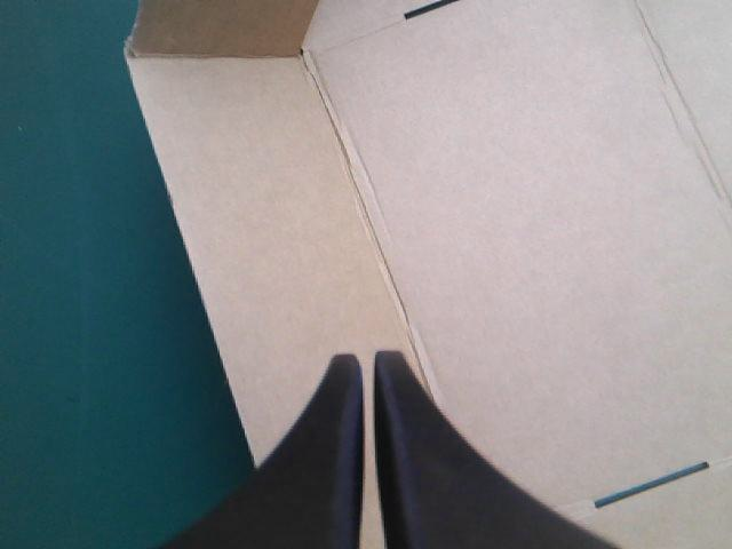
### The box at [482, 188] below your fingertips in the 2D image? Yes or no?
No

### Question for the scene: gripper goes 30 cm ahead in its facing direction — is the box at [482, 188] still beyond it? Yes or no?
No

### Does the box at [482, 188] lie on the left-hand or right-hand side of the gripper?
Right

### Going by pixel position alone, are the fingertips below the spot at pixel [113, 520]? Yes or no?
No

